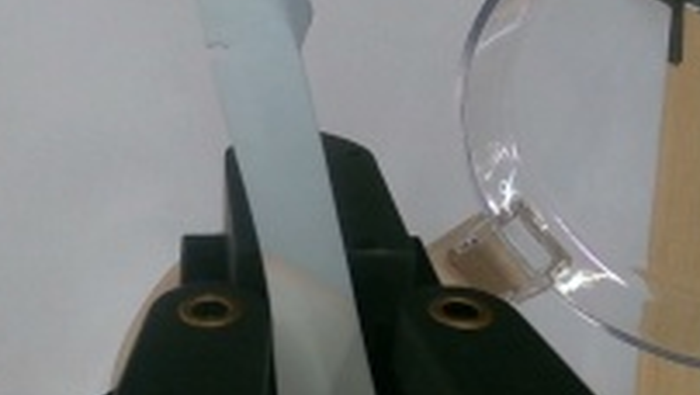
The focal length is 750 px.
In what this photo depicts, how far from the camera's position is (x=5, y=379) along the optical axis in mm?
206

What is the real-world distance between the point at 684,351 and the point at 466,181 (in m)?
0.153

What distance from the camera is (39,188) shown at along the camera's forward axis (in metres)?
0.229

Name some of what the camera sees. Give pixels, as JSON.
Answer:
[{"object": "translucent white tube", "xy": [296, 254]}]

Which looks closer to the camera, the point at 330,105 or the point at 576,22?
the point at 330,105

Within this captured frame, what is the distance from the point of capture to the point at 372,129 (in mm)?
282

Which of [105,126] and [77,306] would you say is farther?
[105,126]

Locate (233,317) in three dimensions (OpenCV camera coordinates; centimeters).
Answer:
(-1.3, 1.3, 7.9)

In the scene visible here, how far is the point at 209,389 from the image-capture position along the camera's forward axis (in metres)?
0.067

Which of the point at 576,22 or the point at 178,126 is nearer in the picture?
the point at 178,126

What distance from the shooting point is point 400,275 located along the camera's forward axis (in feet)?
0.310

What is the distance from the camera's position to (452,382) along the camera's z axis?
72 millimetres

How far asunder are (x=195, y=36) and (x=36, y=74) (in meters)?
0.059

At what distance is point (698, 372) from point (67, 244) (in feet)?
0.763

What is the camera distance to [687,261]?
1.051 feet

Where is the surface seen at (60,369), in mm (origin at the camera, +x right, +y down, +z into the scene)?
(-86, 51, 213)

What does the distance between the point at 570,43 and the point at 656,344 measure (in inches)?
8.45

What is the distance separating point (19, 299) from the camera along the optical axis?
215 millimetres
